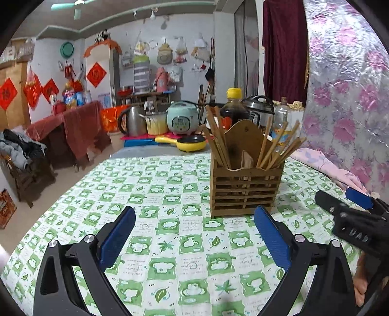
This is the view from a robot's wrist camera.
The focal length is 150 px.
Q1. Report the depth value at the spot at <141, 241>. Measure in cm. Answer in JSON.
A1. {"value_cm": 23.9}

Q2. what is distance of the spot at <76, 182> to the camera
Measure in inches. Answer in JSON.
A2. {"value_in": 49.2}

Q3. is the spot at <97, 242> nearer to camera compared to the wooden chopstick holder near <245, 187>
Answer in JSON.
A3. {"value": true}

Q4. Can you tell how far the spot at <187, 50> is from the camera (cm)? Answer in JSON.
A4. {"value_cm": 184.5}

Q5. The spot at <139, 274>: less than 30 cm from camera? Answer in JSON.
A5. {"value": true}

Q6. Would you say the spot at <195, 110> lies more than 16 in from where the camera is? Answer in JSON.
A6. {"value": true}

